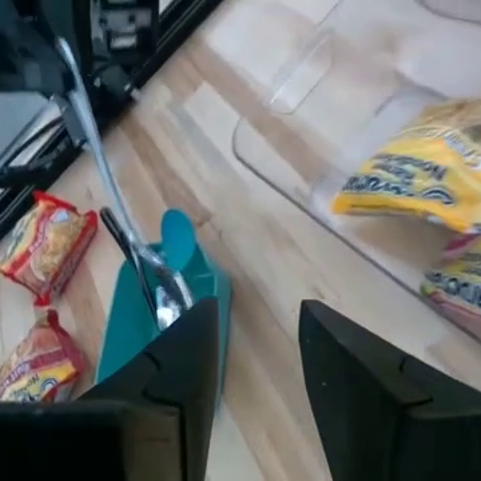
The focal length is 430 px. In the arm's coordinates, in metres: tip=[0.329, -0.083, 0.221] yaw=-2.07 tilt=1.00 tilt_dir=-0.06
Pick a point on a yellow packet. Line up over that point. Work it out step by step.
Yellow packet: at (453, 174)
Going straight down, the gripper lands at: (434, 416)
Error right in the picture: about 0.052 m
Error up in the picture: about 0.120 m
Picture right, in the arm's axes = (cos(yaw), sin(yaw)) = (cos(-2.07), sin(-2.07)) = (-0.479, -0.878)
Picture up, in the arm's axes = (-sin(yaw), cos(yaw)) = (0.878, -0.479)
Move = error right * picture right + error up * picture up = 0.052 * (-0.479, -0.878) + 0.120 * (0.878, -0.479) = (0.080, -0.103) m
Goal = tip + move = (0.329, -0.083) + (0.080, -0.103) = (0.409, -0.186) m
Distance to move = sqrt(0.080^2 + (-0.103)^2) = 0.130 m
Already lined up (within 0.02 m)? 0.130 >= 0.02, so no
